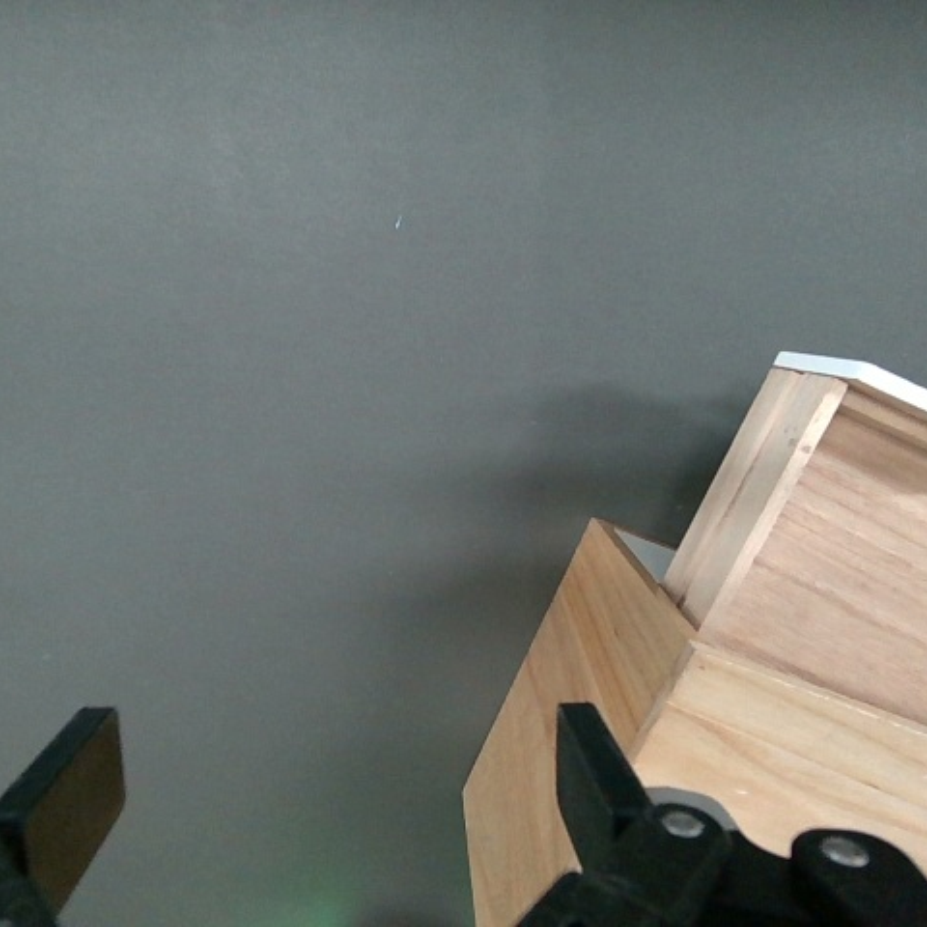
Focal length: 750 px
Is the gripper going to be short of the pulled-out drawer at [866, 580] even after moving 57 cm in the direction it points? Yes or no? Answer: no
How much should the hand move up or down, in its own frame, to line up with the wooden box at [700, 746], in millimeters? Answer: 89 down
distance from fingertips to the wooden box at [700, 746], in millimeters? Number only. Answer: 267
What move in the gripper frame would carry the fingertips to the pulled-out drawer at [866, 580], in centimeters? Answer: 28.5 right; 2.3 down; 26.2 forward
